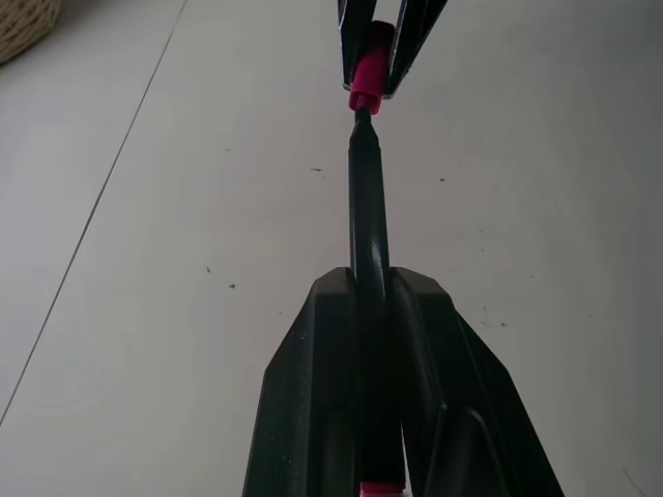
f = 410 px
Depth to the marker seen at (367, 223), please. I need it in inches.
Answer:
3.9 inches
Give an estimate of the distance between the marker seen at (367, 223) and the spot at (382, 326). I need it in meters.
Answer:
0.027 meters
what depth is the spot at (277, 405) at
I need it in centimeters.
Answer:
6.1 centimeters
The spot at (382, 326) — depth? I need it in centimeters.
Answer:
8.4 centimeters
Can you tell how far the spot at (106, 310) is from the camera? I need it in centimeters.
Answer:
21.6 centimeters
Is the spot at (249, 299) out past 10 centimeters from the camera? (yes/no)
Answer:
yes
